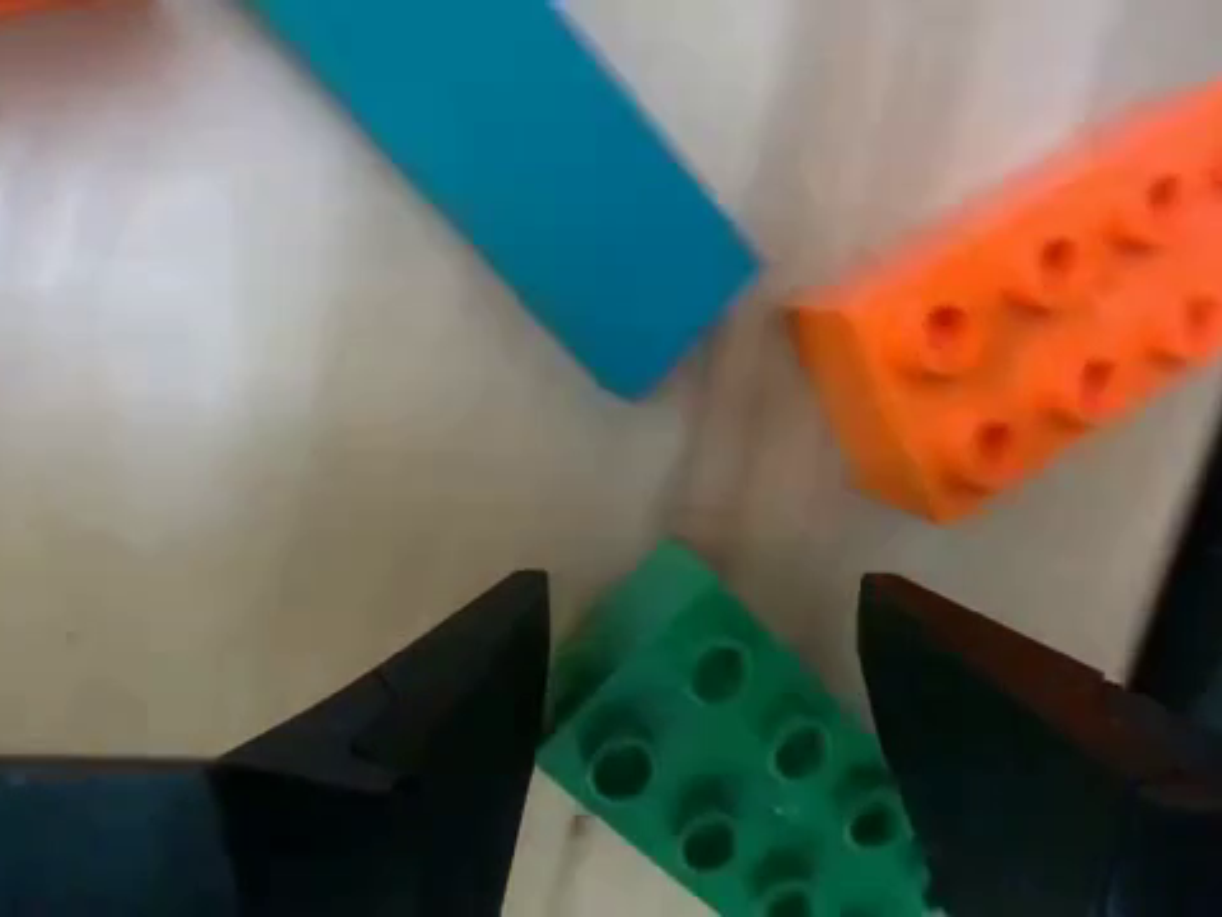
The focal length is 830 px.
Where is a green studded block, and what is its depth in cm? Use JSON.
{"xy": [737, 762], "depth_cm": 10.4}
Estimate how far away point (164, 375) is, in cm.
9.8
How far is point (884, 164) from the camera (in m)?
0.113
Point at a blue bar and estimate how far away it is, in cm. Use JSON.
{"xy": [507, 166], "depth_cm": 8.9}
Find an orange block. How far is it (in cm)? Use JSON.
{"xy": [1080, 291], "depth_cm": 10.0}
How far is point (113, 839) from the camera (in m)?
0.035
